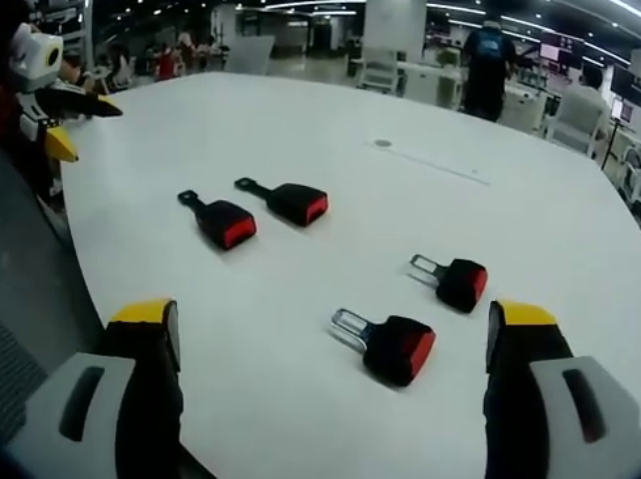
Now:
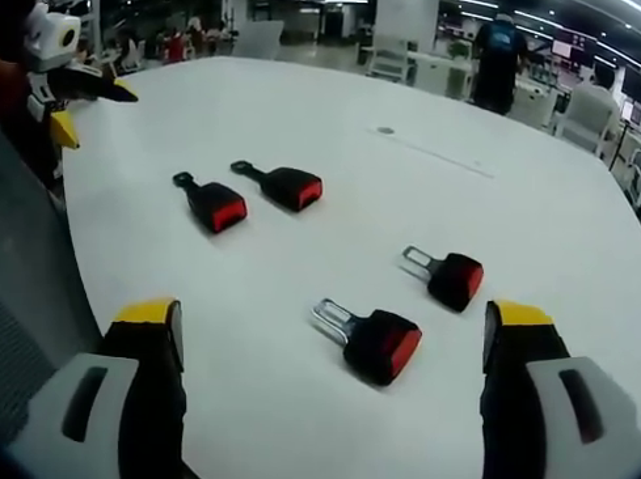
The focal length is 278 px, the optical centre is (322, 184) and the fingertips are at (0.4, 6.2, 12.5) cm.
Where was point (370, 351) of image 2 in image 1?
[389, 354]
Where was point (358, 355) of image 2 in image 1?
[376, 359]
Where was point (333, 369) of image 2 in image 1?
[353, 374]
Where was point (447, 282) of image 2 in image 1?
[455, 286]
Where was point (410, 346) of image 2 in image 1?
[426, 347]
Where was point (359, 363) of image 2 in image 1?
[378, 366]
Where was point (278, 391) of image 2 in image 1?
[302, 399]
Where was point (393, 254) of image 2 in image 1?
[401, 263]
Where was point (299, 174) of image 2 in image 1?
[304, 190]
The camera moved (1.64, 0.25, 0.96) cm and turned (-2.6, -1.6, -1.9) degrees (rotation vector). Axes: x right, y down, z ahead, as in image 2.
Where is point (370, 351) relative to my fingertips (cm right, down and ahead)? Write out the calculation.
Match in image 1: (389, 354)
Lens distortion: too large to triangulate
Depth ≈ 17.0 cm
Right of the camera ≈ 3.4 cm
Down from the camera ≈ 11.9 cm
Offset = (right, down, depth) - fingertips = (3.4, 11.9, 17.0) - (0.4, 6.2, 12.5) = (3.0, 5.7, 4.5) cm
If I closed now, would that point be between the fingertips? no
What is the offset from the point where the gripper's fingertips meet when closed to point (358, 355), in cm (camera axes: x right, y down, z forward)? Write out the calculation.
Match in image 1: (376, 359)
Lens distortion: too large to triangulate
Depth ≈ 17.4 cm
Right of the camera ≈ 2.6 cm
Down from the camera ≈ 12.5 cm
Offset = (right, down, depth) - fingertips = (2.6, 12.5, 17.4) - (0.4, 6.2, 12.5) = (2.2, 6.3, 4.9) cm
If I closed now, would that point be between the fingertips? no
